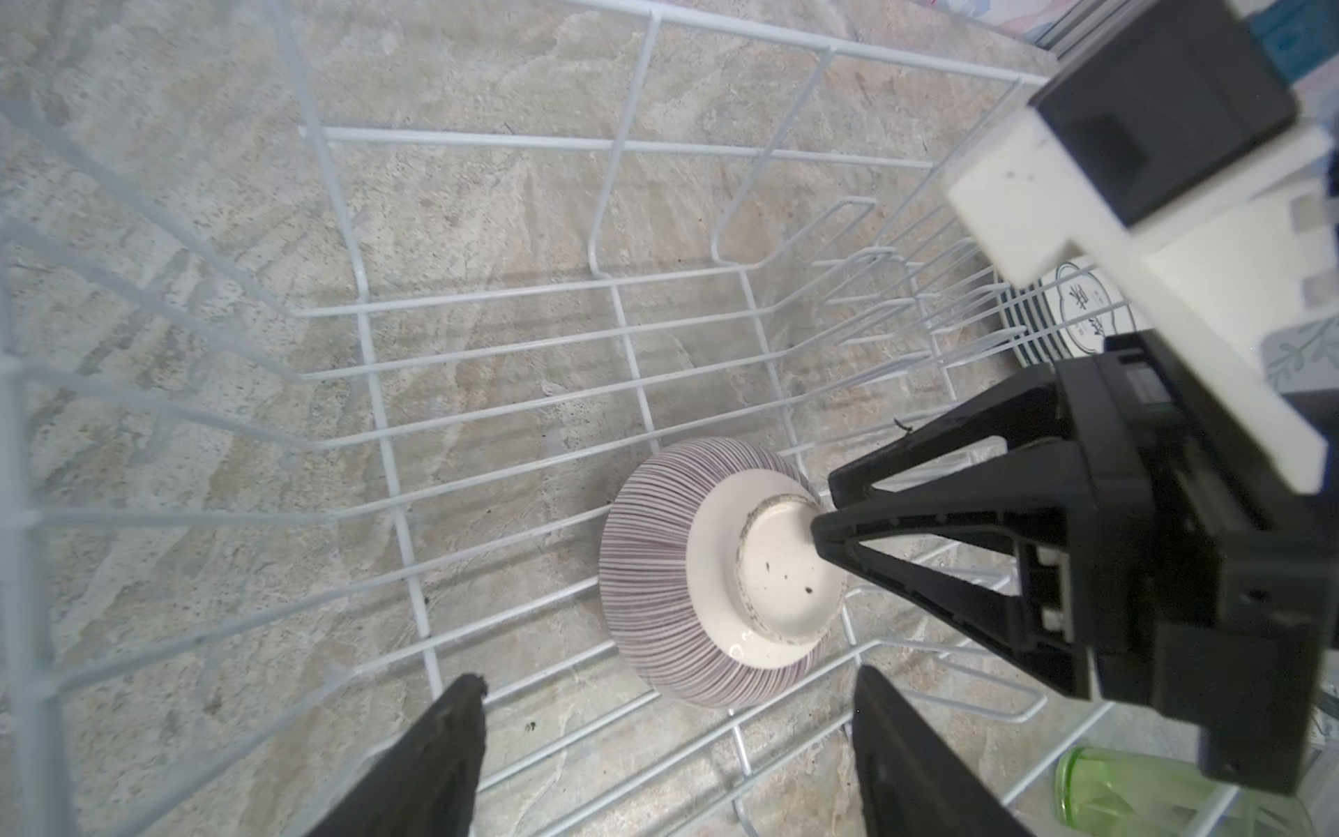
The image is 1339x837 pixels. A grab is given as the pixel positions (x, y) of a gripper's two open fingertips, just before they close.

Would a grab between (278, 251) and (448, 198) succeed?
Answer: No

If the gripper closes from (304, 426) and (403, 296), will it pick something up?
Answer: Yes

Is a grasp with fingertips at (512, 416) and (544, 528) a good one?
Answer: No

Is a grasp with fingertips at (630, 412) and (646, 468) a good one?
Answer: No

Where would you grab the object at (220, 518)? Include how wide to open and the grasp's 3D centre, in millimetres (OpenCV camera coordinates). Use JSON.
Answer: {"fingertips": [[459, 457], [468, 520]], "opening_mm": 26, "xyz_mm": [-86, 24, 206]}

